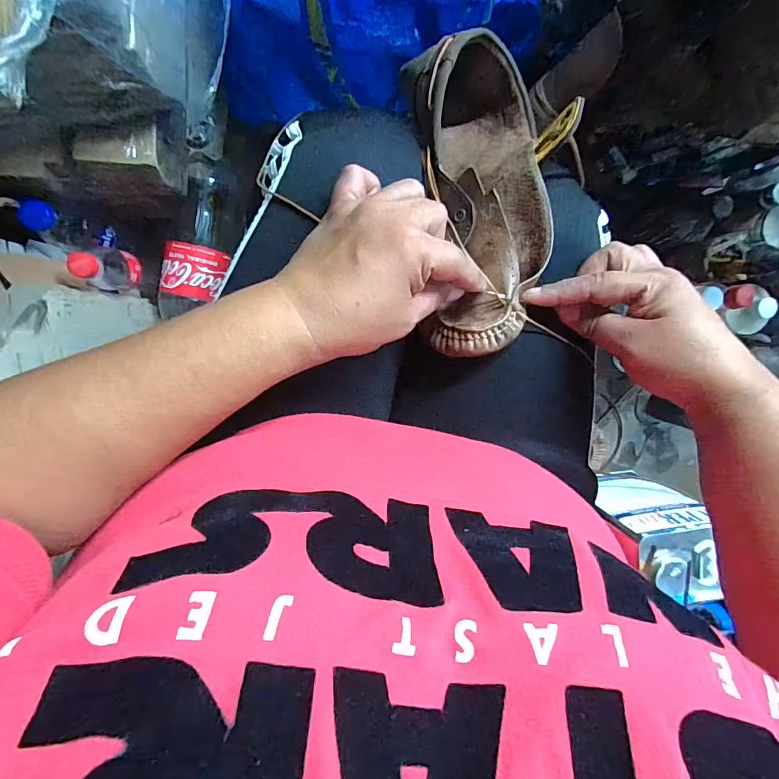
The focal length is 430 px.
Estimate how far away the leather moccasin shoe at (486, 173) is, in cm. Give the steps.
Opposite edges: (467, 29), (493, 352)
Physical size parallel to the image plane: about 23.4 cm
Size in the image = sqrt((493 - 467)^2 + (352 - 29)^2) = 324 px
Distance = focal length * physical size / size in the image = 430 * 23.4 / 324 = 31.1 cm
